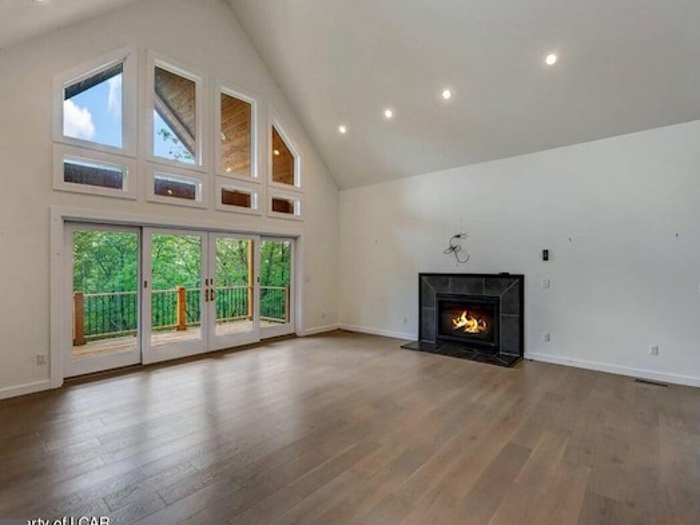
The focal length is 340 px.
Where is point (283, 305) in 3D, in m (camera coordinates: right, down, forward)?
(-1.28, 0.84, 6.81)

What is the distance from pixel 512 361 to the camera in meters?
4.81

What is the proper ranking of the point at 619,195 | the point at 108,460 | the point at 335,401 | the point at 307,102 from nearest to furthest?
the point at 108,460, the point at 335,401, the point at 619,195, the point at 307,102

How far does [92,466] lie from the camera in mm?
2430

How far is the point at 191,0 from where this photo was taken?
5298 millimetres

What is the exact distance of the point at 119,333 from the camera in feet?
15.9

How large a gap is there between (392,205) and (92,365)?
5294mm

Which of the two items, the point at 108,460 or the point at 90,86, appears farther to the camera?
the point at 90,86

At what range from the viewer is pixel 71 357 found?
14.1ft

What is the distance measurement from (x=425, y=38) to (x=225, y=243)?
4.23m

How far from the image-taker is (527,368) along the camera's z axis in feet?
15.1

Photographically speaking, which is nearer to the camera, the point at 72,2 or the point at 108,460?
the point at 108,460

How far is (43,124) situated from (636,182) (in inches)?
279

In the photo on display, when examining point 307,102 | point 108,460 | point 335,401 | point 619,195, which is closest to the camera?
point 108,460

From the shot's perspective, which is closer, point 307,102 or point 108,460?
point 108,460

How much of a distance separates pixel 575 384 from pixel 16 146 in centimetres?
679

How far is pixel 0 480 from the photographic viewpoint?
2280 mm

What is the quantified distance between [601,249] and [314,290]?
494 centimetres

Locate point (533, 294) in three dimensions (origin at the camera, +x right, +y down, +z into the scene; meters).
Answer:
(2.75, 0.48, 5.03)

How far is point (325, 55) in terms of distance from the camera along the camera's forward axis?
17.6 ft

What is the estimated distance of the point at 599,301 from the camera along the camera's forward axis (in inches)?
176

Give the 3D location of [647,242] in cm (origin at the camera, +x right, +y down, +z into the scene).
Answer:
(370, -25, 413)

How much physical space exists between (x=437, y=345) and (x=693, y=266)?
11.4 feet
